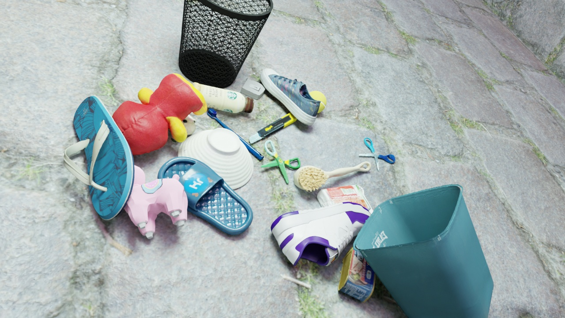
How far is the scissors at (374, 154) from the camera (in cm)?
117.2
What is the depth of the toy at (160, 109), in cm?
85.8
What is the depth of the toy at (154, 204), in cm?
75.5
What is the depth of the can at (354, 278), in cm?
83.1
